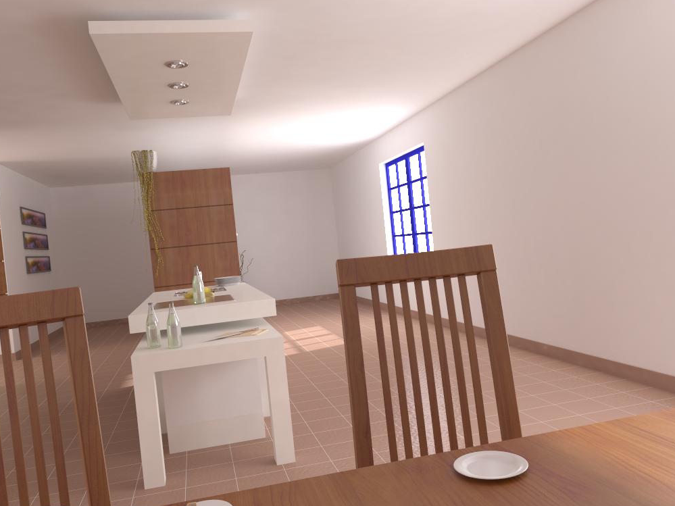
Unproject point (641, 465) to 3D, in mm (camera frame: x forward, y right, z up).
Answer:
(856, 434, -303)

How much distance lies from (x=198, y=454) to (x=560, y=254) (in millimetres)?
2988

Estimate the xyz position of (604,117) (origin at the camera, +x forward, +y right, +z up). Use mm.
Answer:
(3952, 1759, 895)

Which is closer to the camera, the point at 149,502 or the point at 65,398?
the point at 149,502

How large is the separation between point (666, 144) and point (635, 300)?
39.6 inches

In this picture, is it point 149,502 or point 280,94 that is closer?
point 149,502

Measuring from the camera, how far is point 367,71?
16.6 feet

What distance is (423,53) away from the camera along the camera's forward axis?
15.4 feet

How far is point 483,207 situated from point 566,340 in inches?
62.6

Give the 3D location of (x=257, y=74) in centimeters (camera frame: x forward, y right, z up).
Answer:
(483, -65, 144)

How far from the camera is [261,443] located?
3389 mm

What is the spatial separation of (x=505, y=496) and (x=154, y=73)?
12.9 feet

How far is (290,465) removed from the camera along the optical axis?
3.00 meters

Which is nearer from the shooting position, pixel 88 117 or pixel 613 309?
pixel 613 309

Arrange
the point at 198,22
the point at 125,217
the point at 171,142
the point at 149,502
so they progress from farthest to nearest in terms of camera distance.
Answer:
the point at 125,217 > the point at 171,142 > the point at 198,22 > the point at 149,502

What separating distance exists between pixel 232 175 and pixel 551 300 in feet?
24.7

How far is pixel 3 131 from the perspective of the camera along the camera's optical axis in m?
5.92

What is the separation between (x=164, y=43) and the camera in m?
3.54

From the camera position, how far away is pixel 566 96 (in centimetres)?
432

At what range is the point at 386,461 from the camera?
2.94 metres

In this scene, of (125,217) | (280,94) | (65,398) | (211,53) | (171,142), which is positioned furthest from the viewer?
(125,217)

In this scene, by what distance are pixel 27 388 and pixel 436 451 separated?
0.78 m

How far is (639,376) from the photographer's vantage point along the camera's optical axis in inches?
152
